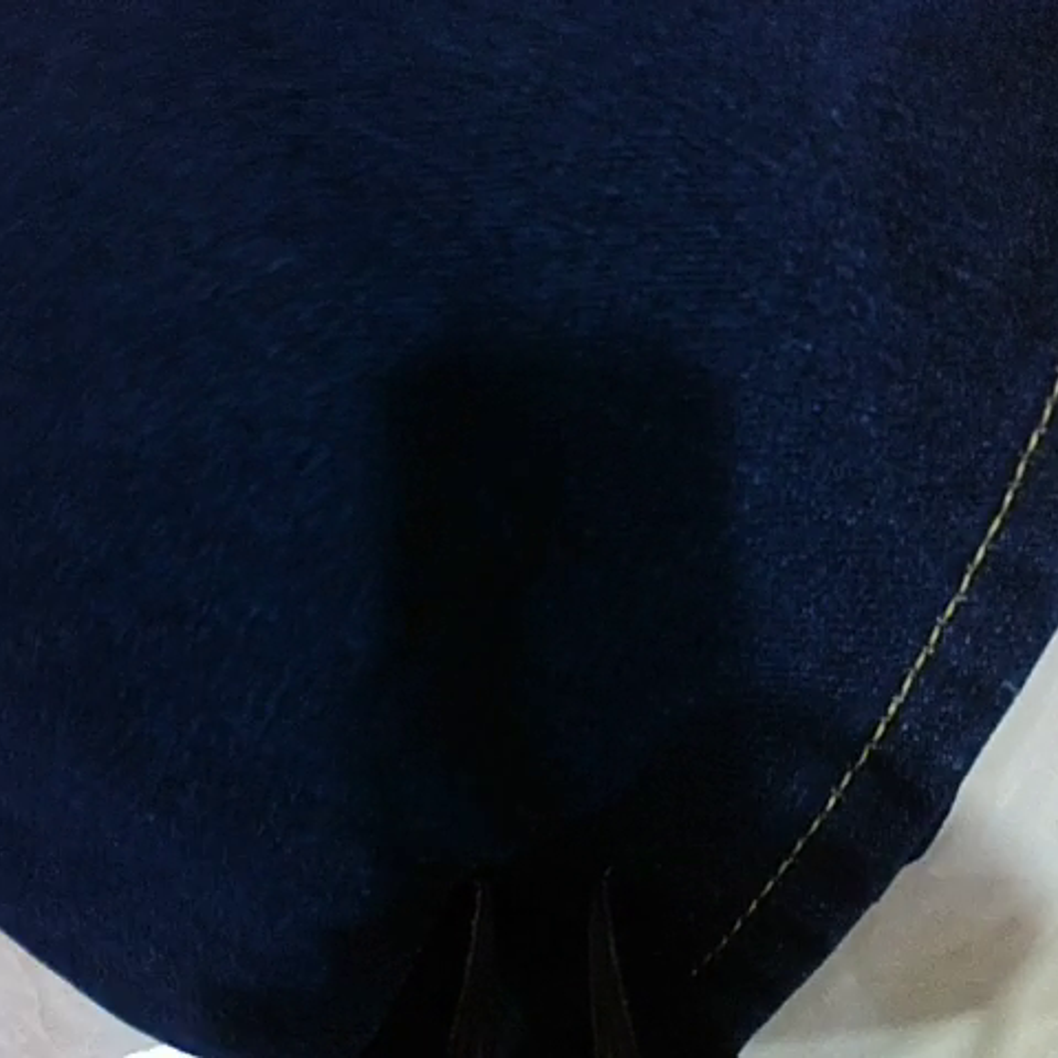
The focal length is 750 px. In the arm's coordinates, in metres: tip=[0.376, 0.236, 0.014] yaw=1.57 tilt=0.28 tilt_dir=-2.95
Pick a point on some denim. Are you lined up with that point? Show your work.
Denim: at (424, 450)
Going straight down, the gripper lands at: (543, 883)
Offset right in the image ≈ -0.015 m
Offset up in the image ≈ 0.062 m
Image right, in the arm's axes = (cos(yaw), sin(yaw)) = (cos(1.57), sin(1.57)) = (0.001, 1.000)
Image up, in the arm's axes = (-sin(yaw), cos(yaw)) = (-1.000, 0.001)
Move = offset right × image right + offset up × image up = -0.015 × (0.001, 1.000) + 0.062 × (-1.000, 0.001) = (-0.062, -0.015) m
Target = tip + move = (0.376, 0.236) + (-0.062, -0.015) = (0.314, 0.221) m
Distance to move = √((-0.062)² + (-0.015)²) = 0.064 m
Lined up (within 0.02 m)? 0.064 ≥ 0.02, so no
